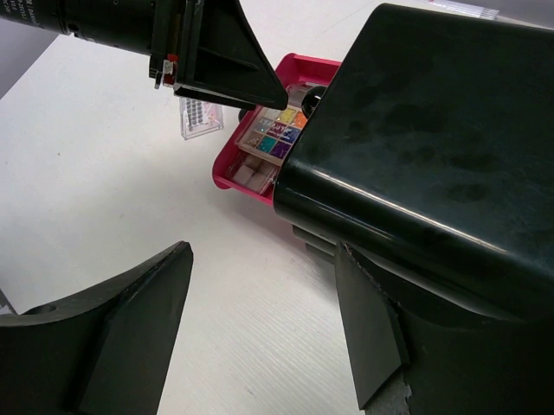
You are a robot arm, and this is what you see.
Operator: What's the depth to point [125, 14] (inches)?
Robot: Roughly 8.9 inches.
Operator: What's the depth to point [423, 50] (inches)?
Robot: Roughly 9.2 inches.
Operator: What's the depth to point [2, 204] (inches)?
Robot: Roughly 22.5 inches.
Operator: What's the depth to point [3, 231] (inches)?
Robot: Roughly 21.6 inches.
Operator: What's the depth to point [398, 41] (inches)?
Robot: Roughly 9.5 inches.
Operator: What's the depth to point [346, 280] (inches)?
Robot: Roughly 5.0 inches.
